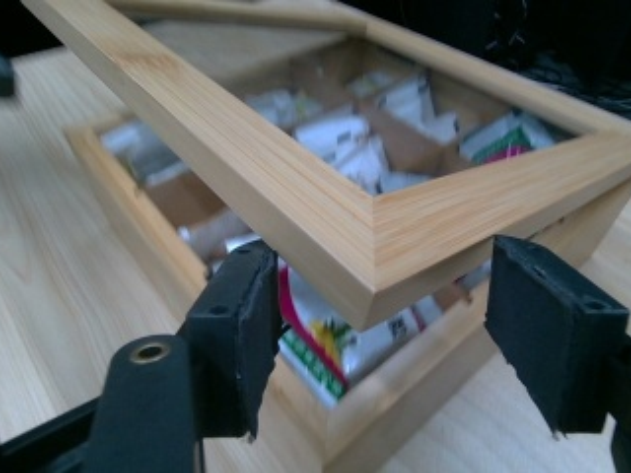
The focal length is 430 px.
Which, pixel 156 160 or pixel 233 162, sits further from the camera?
pixel 156 160

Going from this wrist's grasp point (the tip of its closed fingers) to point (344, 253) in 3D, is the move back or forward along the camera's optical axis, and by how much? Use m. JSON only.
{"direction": "back", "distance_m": 0.021}

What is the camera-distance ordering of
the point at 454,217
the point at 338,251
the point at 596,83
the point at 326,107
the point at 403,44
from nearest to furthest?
the point at 338,251 < the point at 454,217 < the point at 326,107 < the point at 403,44 < the point at 596,83

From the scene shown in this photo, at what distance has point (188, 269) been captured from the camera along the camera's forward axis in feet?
0.567

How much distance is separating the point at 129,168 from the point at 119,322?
0.282ft

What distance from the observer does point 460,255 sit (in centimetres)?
9.9

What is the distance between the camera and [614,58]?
137.3cm

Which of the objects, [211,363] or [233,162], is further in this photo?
[233,162]

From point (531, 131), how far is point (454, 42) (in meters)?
1.492

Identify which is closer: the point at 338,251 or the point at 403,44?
the point at 338,251

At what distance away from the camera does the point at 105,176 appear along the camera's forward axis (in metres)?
0.215

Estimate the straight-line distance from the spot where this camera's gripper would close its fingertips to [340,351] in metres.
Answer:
0.068

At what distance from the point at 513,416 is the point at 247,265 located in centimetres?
17.7

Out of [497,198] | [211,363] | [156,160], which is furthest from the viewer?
[156,160]

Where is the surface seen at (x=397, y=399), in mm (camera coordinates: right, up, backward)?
(26, -52, -134)

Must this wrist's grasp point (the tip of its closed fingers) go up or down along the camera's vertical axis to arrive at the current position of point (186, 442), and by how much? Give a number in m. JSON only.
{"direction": "down", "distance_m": 0.017}

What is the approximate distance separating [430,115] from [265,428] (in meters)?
0.222

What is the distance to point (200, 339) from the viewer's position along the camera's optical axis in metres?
0.069

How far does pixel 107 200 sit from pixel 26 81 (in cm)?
30.4

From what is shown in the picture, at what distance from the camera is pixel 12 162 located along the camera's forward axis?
350 millimetres

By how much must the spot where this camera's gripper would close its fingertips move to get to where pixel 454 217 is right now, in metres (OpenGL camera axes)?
(0.020, 0.012, -0.003)

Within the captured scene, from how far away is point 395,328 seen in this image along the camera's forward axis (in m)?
0.171

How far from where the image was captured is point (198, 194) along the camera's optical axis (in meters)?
0.228

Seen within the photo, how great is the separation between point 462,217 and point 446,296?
60 millimetres

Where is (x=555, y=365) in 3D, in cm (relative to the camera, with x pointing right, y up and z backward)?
(4.1, -2.2, -7.1)

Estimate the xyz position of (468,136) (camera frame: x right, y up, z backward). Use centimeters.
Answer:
(8.5, 5.5, -23.1)

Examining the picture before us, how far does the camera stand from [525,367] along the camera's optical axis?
81mm
